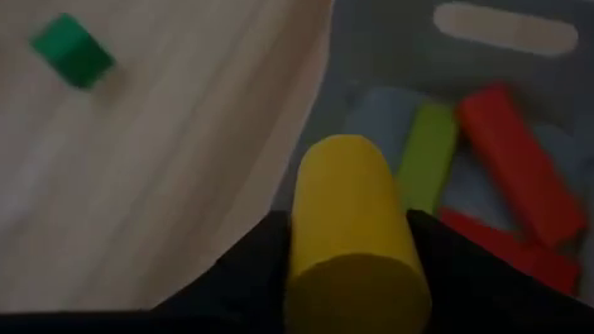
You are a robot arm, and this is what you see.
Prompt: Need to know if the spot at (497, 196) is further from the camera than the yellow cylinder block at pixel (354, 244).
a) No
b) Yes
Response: b

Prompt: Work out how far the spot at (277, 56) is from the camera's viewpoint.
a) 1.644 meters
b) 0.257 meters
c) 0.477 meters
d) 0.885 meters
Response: b

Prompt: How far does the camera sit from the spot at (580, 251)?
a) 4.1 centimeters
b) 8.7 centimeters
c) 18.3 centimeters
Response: c

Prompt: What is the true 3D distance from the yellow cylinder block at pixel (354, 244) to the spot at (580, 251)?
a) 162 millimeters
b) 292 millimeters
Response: a

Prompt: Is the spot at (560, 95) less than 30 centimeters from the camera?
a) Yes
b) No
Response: a

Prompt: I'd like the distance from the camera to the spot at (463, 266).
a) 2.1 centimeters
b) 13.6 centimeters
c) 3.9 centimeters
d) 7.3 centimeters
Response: d

